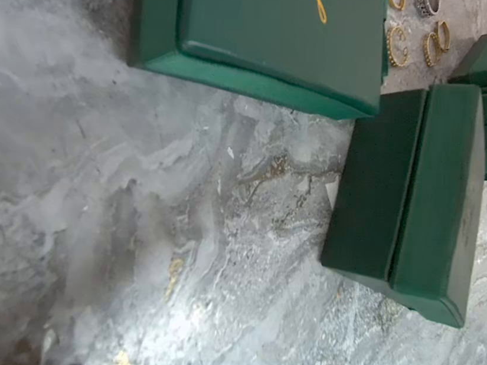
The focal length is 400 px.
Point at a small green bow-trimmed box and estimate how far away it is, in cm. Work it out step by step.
Location: (399, 243)
Opposite edges: (391, 298), (423, 90)
Apparent span = sqrt((423 - 391)**2 + (298 - 90)**2) = 210 px
Actual span ~ 8.3 cm
Distance from the camera = focal length * actual span / apparent span = 400 * 8.3 / 210 = 15.8 cm
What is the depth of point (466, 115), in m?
0.16
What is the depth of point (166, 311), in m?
0.12
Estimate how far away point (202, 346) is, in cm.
12.8
